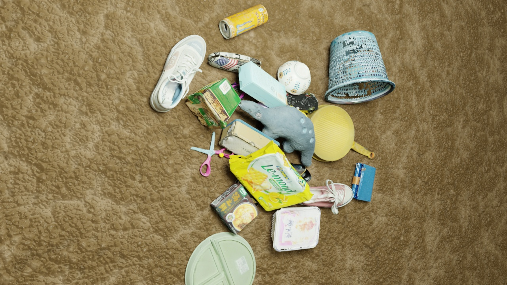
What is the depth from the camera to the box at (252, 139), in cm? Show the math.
Edges: (235, 119), (278, 145)
True size across the line of sight ≈ 14.8 cm
Apparent size = √((278 − 235)² + (145 − 119)²) = 50 px
Focal length ≈ 360 px
Distance from the camera = focal length × true size / apparent size = 360 × 14.8 / 50 = 106.6 cm
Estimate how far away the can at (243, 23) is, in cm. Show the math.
Edges: (220, 31), (267, 11)
True size across the line of sight ≈ 15.1 cm
Apparent size = √((267 − 220)² + (31 − 11)²) = 51 px
Distance from the camera = focal length × true size / apparent size = 360 × 15.1 / 51 = 106.6 cm
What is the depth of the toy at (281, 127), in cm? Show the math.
Edges: (240, 101), (311, 164)
True size across the line of sight ≈ 28.9 cm
Apparent size = √((311 − 240)² + (164 − 101)²) = 95 px
Distance from the camera = focal length × true size / apparent size = 360 × 28.9 / 95 = 109.5 cm
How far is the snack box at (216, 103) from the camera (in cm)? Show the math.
Edges: (197, 118), (236, 91)
True size across the line of sight ≈ 13.0 cm
Apparent size = √((236 − 197)² + (118 − 91)²) = 47 px
Distance from the camera = focal length × true size / apparent size = 360 × 13.0 / 47 = 99.6 cm
